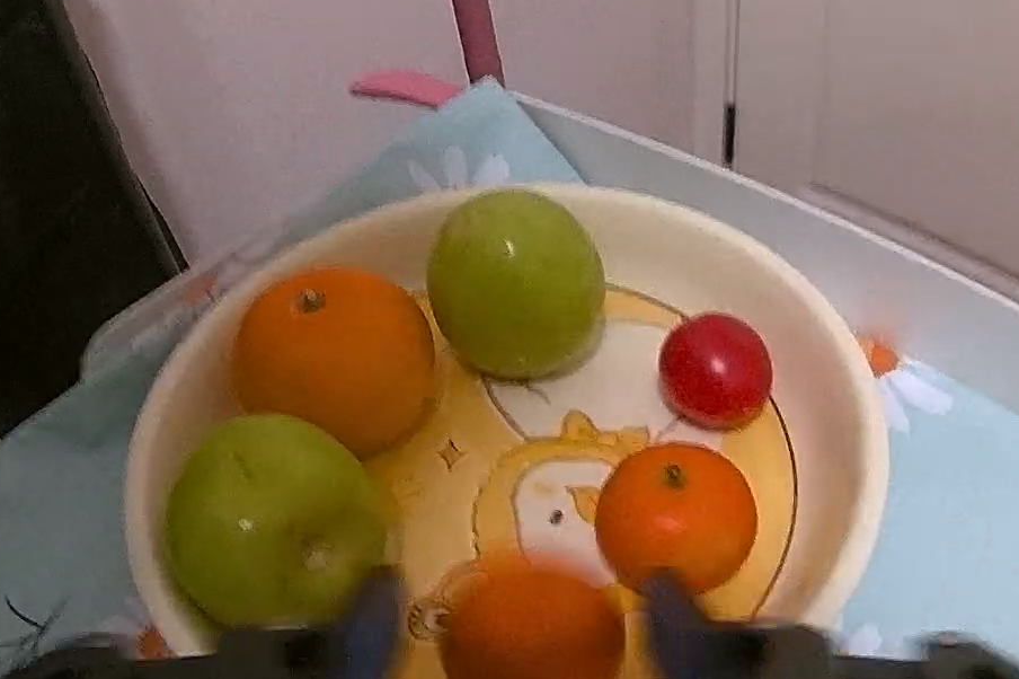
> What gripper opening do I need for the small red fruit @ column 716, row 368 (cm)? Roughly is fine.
3 centimeters
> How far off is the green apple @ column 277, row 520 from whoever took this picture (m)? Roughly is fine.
0.17 meters
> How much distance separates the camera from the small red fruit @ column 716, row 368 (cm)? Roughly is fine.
22 centimeters
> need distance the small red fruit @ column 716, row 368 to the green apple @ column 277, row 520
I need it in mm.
122 millimeters
